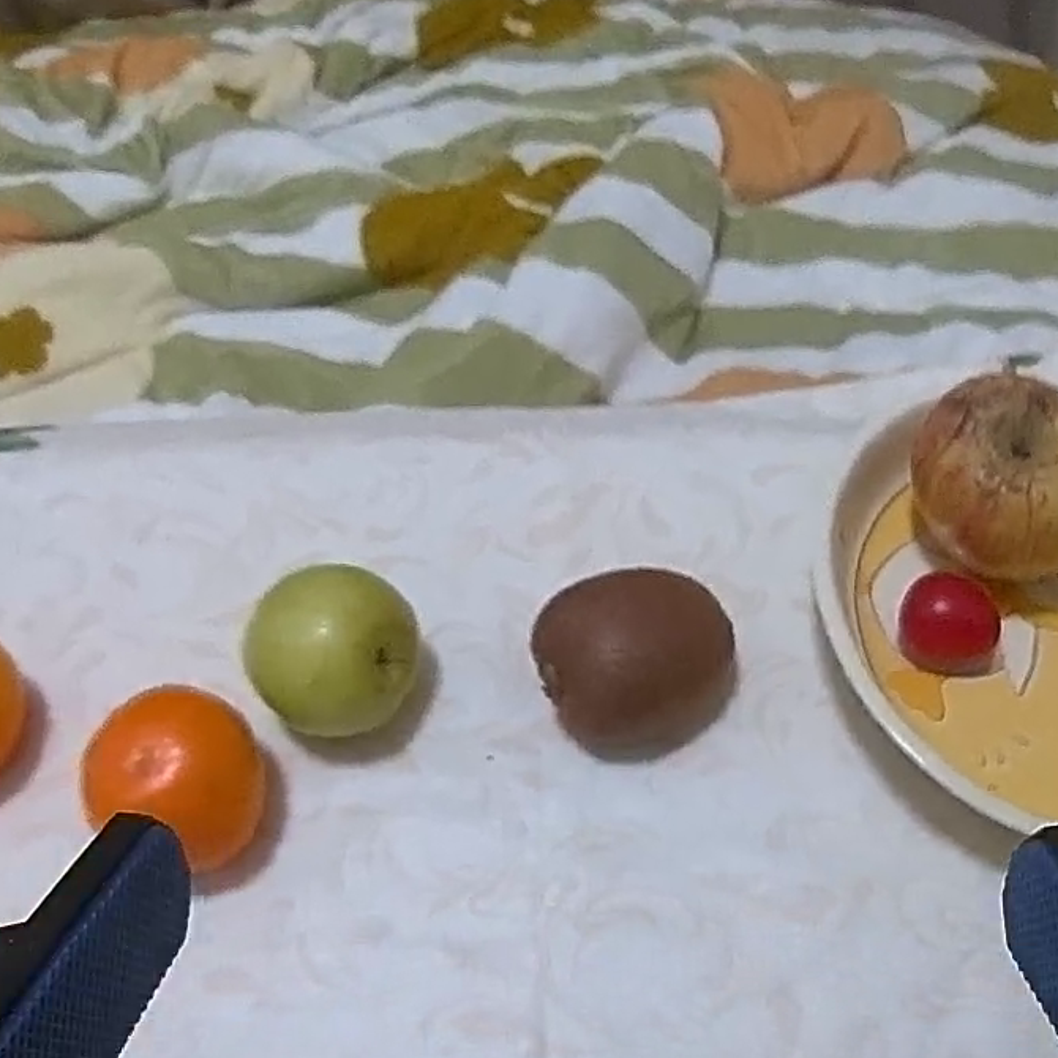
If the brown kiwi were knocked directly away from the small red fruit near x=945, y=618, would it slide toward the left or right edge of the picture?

left

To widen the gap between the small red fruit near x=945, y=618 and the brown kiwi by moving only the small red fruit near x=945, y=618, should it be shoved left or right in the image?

right

